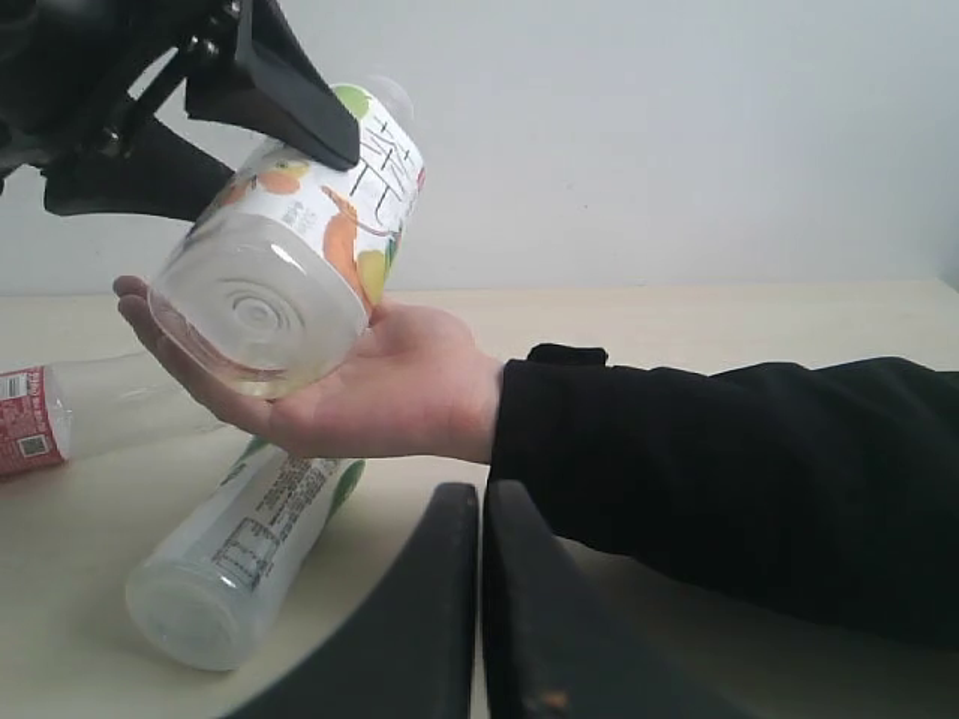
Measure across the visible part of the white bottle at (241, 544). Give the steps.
True span ≈ 5.5 cm
Opposite edges: (191, 514), (295, 576)
Span in the image = √((295 - 191)² + (576 - 514)²) = 121 px
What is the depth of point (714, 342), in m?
0.596
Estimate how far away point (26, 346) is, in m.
0.614
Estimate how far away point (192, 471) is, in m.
0.466
